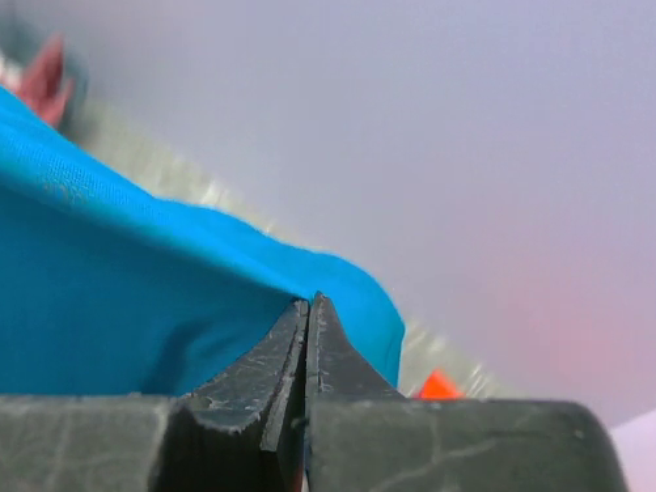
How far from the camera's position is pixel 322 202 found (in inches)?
30.86

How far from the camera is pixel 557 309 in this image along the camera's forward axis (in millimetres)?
684

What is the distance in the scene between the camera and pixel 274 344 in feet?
0.339

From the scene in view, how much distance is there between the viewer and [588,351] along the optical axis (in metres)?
0.699

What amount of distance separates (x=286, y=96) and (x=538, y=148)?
13.22 inches

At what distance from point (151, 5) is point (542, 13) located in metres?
0.530

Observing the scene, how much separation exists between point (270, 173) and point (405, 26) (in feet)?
1.052

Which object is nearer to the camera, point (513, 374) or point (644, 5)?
point (644, 5)

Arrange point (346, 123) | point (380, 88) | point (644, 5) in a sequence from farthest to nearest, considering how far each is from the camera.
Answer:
1. point (346, 123)
2. point (380, 88)
3. point (644, 5)

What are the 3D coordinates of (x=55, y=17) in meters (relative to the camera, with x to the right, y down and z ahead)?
(-0.451, -0.378, 0.844)

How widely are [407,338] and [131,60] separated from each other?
619 mm

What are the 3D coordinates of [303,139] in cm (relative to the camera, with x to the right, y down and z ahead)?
(-3.5, -15.2, 73.4)

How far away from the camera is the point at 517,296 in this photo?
0.705 m

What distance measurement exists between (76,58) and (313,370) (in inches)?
37.75

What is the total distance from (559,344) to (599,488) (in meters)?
0.762

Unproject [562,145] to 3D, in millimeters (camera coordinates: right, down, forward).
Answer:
(256, -109, 558)

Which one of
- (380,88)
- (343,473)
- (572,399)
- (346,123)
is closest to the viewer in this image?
(343,473)

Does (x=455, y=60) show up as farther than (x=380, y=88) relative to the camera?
No

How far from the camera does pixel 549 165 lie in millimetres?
578

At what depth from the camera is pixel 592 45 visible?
0.490 meters

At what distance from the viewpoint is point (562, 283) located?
657 mm

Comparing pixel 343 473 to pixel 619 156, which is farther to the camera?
pixel 619 156

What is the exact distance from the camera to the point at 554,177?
58.3 cm
